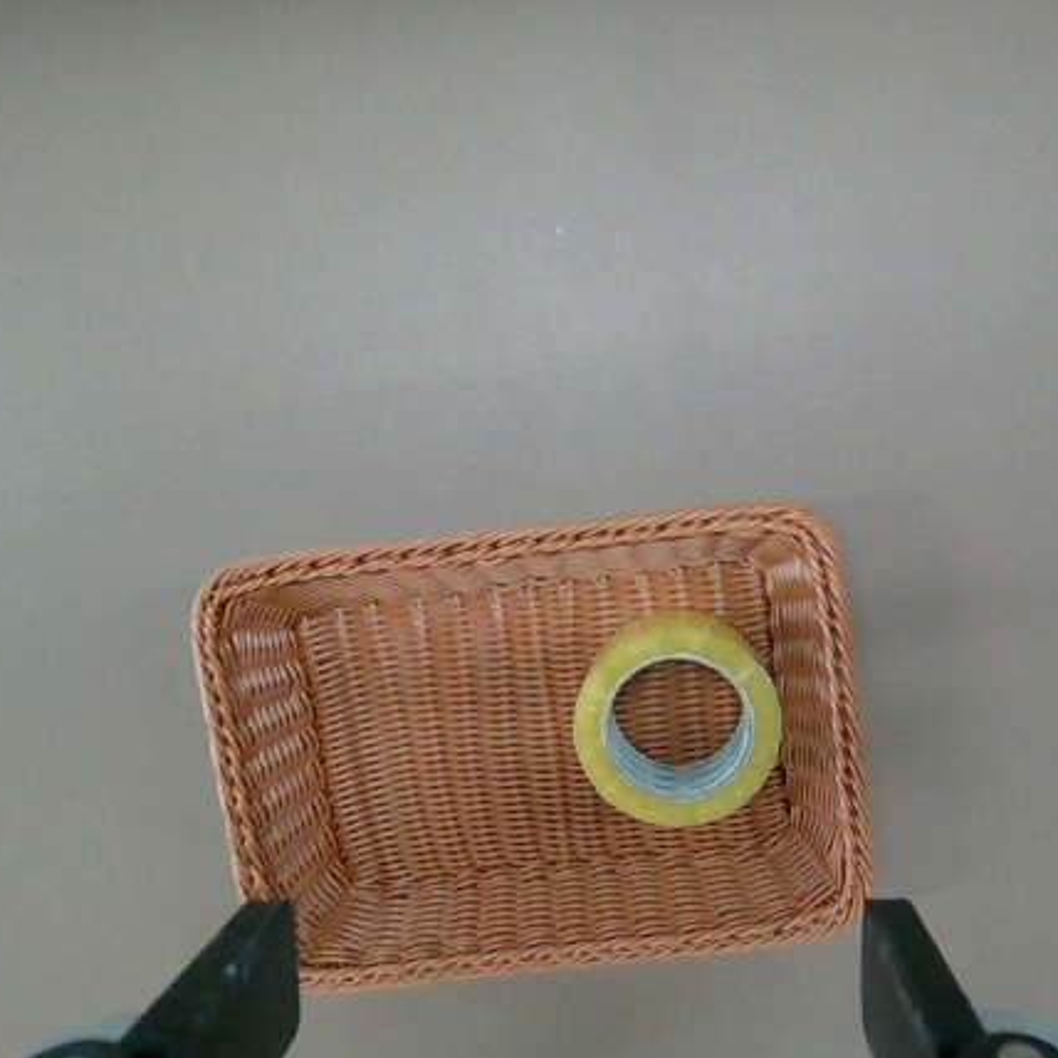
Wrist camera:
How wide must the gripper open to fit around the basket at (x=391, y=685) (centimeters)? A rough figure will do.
24 centimeters
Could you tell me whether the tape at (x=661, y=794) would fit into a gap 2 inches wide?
No
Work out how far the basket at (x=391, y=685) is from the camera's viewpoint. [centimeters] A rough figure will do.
56 centimeters
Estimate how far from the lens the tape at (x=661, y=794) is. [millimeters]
516 millimeters
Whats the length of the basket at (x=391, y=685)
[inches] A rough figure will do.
14 inches
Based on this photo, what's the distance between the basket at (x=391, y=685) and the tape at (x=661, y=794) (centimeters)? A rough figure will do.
17 centimeters
